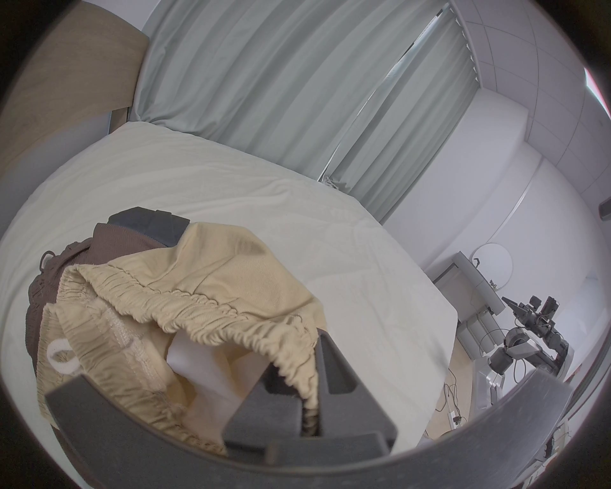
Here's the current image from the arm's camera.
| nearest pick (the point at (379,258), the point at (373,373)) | the point at (373,373) |
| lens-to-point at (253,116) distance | 83.7 centimeters |
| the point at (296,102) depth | 85.6 centimeters |
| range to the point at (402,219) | 205.8 centimeters |
